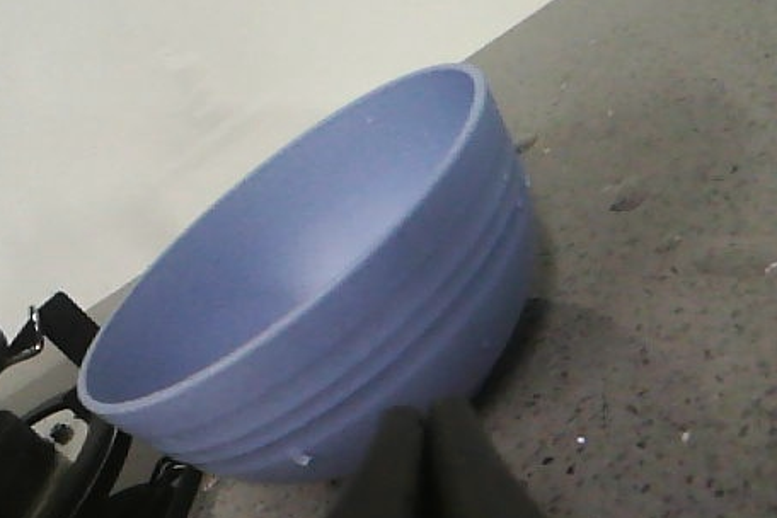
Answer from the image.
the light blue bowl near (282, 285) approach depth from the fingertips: 197 mm.
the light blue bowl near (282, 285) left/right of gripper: Left.
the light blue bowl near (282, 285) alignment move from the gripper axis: Left by 55 mm; down by 59 mm.
